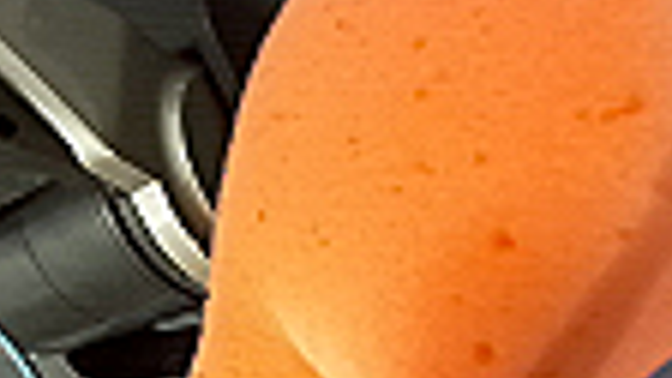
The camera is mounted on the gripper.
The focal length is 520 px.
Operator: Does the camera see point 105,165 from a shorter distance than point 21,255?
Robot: Yes.
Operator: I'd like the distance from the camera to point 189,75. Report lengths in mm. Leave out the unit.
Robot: 236
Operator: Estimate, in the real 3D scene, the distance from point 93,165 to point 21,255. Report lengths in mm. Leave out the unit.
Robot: 88
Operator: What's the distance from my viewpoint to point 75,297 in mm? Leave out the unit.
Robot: 249
